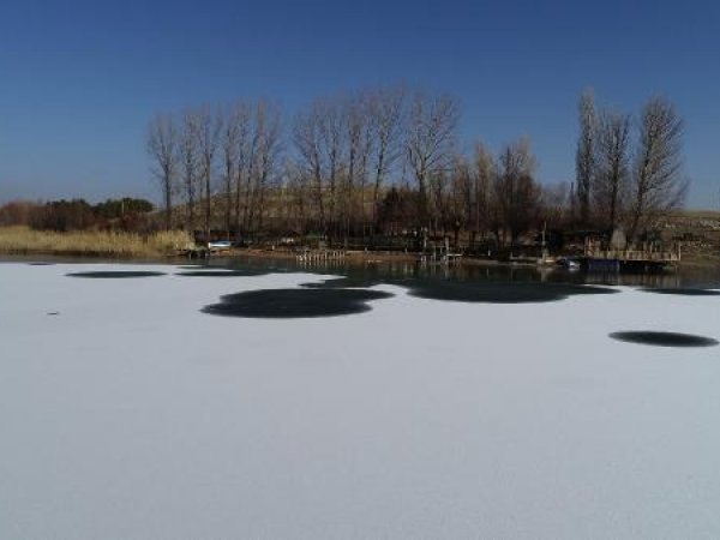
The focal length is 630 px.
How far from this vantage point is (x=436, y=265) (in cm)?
3225

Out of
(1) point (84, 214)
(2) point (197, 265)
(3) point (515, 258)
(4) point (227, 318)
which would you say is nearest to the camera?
(4) point (227, 318)

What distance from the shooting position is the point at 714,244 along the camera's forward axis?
44933mm

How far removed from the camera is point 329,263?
3346cm

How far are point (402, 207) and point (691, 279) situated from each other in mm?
26411

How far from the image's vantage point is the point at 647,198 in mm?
37947

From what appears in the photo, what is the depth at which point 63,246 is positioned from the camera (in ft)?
123

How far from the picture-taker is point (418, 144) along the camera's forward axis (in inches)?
1774

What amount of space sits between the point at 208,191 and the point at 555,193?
36404 millimetres

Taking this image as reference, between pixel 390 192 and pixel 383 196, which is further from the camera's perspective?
pixel 383 196

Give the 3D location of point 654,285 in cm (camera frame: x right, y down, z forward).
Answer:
(1064, 54, 2239)

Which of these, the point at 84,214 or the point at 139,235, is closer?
the point at 139,235

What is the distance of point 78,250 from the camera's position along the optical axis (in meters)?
37.3

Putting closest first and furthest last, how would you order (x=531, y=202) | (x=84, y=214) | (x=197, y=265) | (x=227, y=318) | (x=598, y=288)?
(x=227, y=318) → (x=598, y=288) → (x=197, y=265) → (x=531, y=202) → (x=84, y=214)

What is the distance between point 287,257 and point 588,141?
22468 mm

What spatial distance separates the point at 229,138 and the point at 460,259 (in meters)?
25.8

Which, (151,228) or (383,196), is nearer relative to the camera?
(151,228)

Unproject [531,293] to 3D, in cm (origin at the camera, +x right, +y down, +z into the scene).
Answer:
(492, 67, 1797)

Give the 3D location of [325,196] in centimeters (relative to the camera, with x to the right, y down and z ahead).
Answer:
(-289, -627, 5367)

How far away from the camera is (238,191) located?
53.3m

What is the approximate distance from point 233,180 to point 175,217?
7683mm

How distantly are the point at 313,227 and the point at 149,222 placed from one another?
1455 centimetres

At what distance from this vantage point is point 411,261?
118ft
